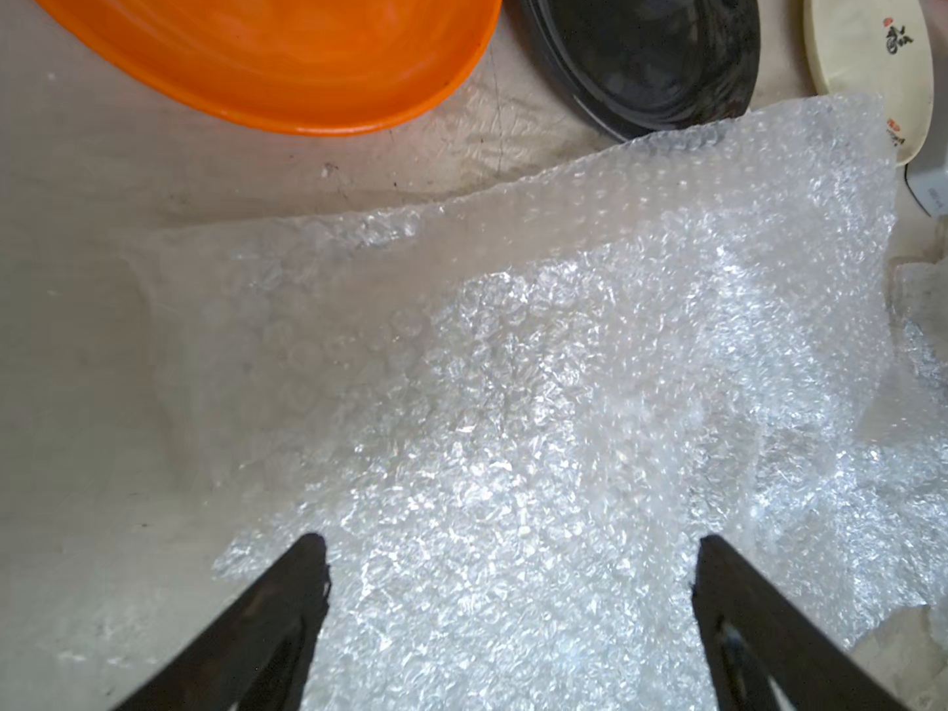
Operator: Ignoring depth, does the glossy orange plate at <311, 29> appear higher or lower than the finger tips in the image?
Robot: Higher
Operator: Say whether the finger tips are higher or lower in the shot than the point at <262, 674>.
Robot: Higher
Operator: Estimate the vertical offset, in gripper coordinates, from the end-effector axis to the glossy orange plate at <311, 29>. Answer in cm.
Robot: Up by 10.1 cm
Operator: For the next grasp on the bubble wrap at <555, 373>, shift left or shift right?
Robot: Right
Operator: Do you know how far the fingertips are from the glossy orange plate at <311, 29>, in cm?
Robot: 16.2 cm
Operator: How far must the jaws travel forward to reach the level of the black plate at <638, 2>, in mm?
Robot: 189 mm
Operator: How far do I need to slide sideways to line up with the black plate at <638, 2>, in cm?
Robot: Right by 6.1 cm
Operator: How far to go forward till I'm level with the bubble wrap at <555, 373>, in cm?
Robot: 9.5 cm
